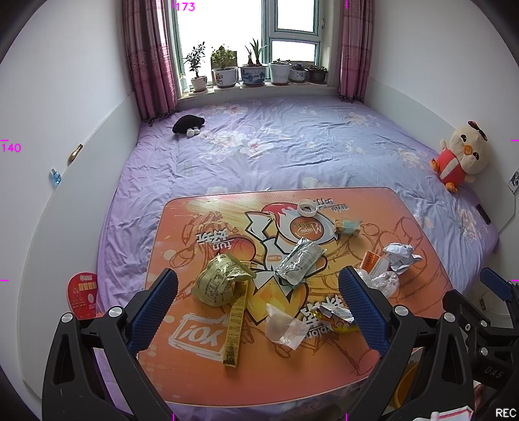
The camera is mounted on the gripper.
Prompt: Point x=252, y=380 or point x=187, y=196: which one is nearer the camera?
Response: Comparing how far point x=252, y=380 and point x=187, y=196 are from the camera, the nearer is point x=252, y=380.

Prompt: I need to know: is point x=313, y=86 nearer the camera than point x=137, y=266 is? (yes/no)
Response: no

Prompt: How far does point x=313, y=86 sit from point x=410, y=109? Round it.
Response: Measured point to point, point x=410, y=109 and point x=313, y=86 are 37 inches apart.

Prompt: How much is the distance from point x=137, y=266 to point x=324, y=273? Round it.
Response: The vector from point x=137, y=266 to point x=324, y=273 has a length of 22 inches.

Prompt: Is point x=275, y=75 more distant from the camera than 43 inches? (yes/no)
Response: yes

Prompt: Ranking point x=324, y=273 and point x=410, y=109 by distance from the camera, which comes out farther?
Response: Of point x=324, y=273 and point x=410, y=109, the one farther from the camera is point x=410, y=109.

